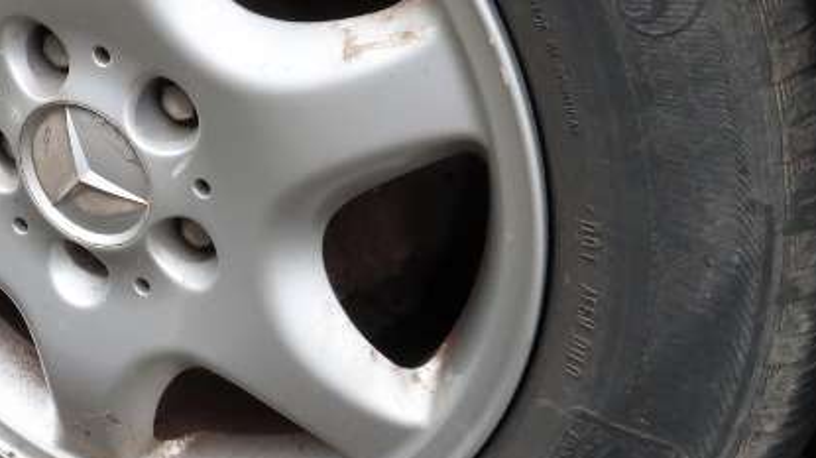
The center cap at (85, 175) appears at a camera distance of 43.8in.
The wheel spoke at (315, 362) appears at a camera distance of 43.6in.
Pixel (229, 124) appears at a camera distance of 41.2in.
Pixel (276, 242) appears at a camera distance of 42.5in.
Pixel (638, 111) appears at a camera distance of 37.4in.
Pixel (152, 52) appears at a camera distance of 41.4in.
